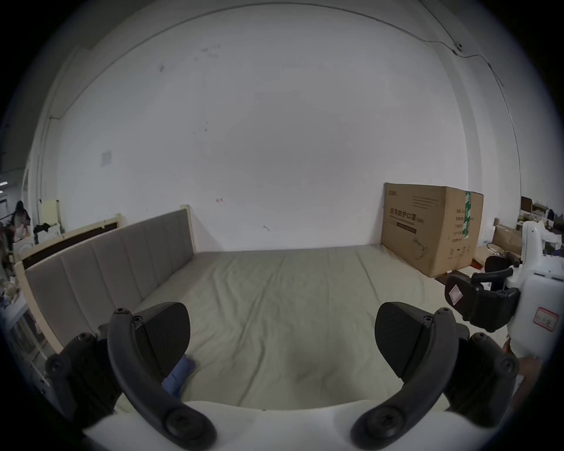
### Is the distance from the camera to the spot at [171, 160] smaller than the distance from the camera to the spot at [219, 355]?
nope

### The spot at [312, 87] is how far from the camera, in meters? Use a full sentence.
Seen from the camera, the spot at [312, 87] lies at a depth of 0.952 m.

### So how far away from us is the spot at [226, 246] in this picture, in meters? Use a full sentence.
From the viewpoint of this photo, the spot at [226, 246] is 1.238 m away.

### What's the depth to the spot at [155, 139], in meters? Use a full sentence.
From where the picture was taken, the spot at [155, 139] is about 1.019 m away.

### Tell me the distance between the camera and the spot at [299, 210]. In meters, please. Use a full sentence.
The spot at [299, 210] sits 1.186 m from the camera.

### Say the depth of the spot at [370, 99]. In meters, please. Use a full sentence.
Looking through the camera, the spot at [370, 99] is about 0.950 m away.

